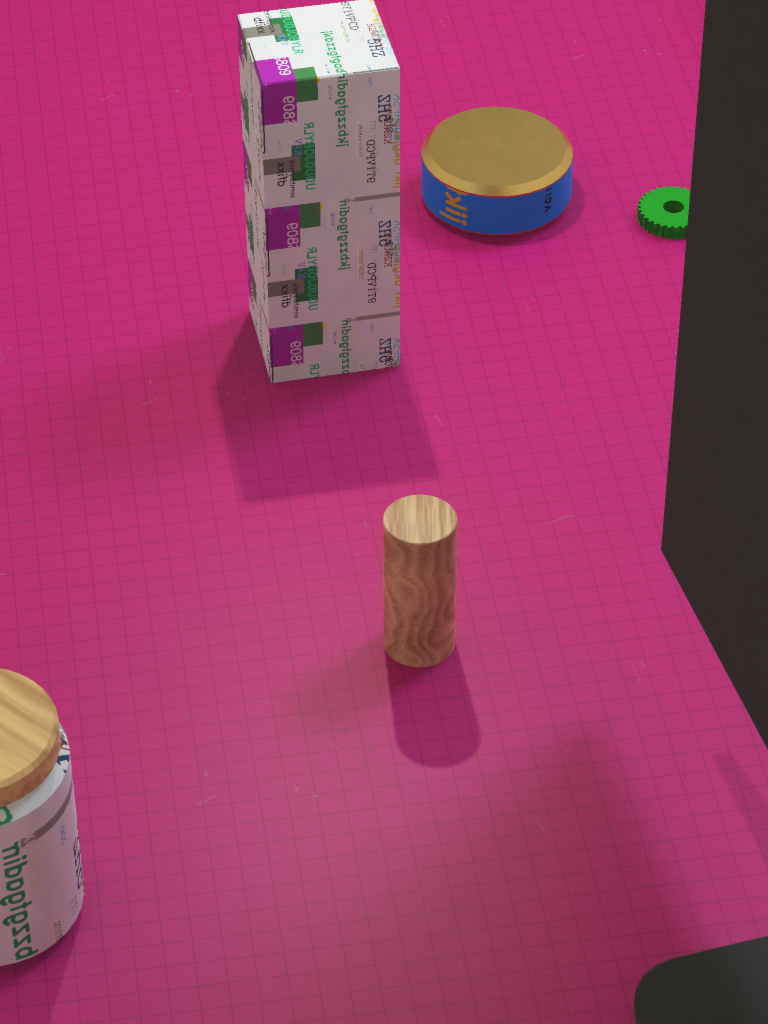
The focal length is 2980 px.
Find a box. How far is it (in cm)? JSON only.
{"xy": [321, 188], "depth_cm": 149.0}
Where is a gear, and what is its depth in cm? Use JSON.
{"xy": [661, 209], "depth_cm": 166.8}
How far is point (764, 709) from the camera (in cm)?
126.4
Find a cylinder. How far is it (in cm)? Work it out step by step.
Pixel: (419, 580)
Edge pixels: (383, 581), (455, 581)
Apparent size = 455 - 383 = 72 px
Real size ≈ 3.3 cm
Distance from the camera = focal length · real size / apparent size = 2980 · 3.3 / 72 = 136.6 cm
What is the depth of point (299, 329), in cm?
154.7
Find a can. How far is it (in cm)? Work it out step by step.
Pixel: (496, 171)
Edge pixels: (421, 172), (571, 172)
Apparent size = 571 - 421 = 150 px
Real size ≈ 8.4 cm
Distance from the camera = focal length · real size / apparent size = 2980 · 8.4 / 150 = 166.9 cm
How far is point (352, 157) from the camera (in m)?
1.48
